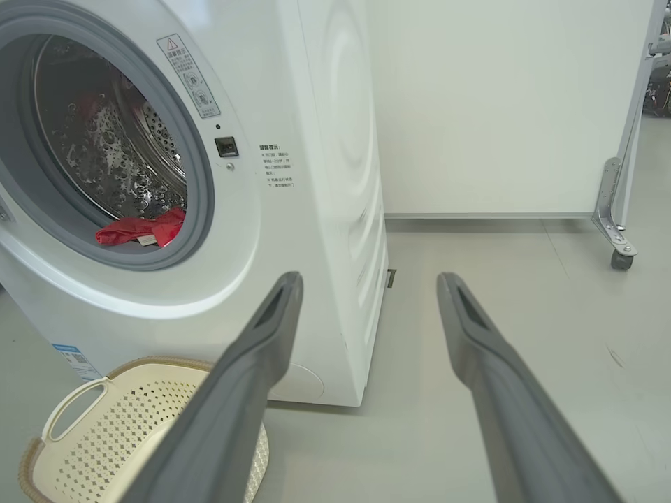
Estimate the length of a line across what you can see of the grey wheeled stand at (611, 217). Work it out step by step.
Actual size ~ 25.3 cm
Endpoints: (603, 170), (620, 270)
Size in pixels = sqrt((620 - 603)**2 + (270 - 170)**2) = 101 px
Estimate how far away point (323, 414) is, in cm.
58.7
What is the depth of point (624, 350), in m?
0.608
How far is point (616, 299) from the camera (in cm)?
71.6
